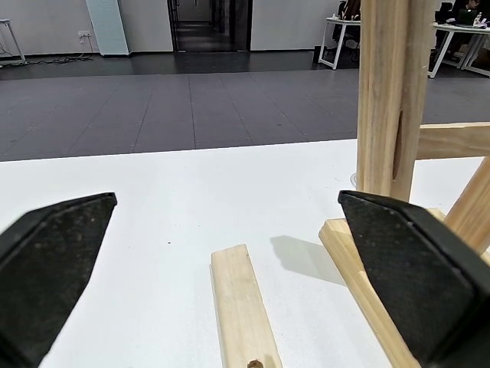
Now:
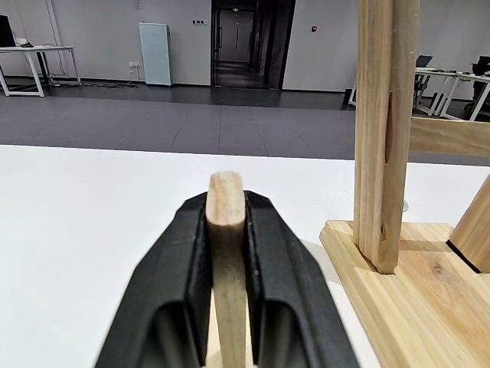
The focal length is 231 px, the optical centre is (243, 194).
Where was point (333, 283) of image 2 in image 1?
[339, 285]
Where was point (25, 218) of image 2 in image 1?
hidden
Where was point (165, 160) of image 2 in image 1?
[146, 162]
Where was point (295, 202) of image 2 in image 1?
[289, 198]
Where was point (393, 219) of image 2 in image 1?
hidden
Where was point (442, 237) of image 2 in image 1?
hidden
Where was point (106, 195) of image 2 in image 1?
hidden
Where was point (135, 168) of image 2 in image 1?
[114, 176]
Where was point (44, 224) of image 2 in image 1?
hidden
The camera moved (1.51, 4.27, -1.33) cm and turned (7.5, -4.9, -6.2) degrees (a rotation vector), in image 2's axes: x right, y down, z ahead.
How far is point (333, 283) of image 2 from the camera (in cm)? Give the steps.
Same point in image 1: (339, 285)
Lens distortion: small
Corrected for the turn = (339, 285) rotated by (-7.5, 4.9, 6.2) degrees = (357, 339)
Disparity in y = 339 - 283 = 56 px
Pixels from centre = 339 - 194 = 145 px
Depth = (focal length * move down - pixels from centre * move ahead) / disparity = (231 * 4.27 - 145 * (-1.33)) / 56 = (986.37 - (-192.85)) / 56 = 1179.22 / 56 = 21.1 cm
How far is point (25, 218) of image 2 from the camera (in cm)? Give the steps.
Same point in image 1: hidden, so can't triangulate
Estimated depth ≈ 25.4 cm
